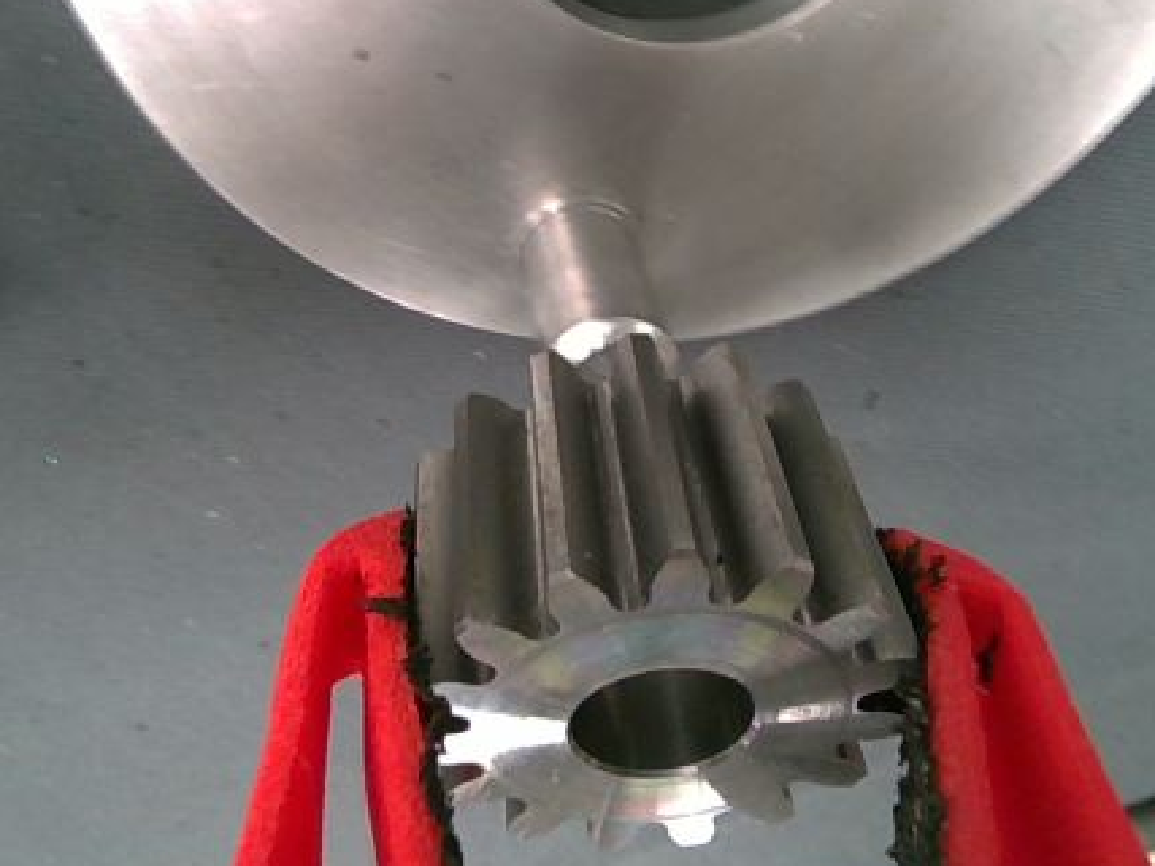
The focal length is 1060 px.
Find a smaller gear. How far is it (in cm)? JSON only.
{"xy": [661, 631], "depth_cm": 7.9}
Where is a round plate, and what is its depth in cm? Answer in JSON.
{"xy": [274, 44], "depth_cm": 11.6}
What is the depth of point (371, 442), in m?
0.16
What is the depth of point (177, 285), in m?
0.14
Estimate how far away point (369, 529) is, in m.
0.09
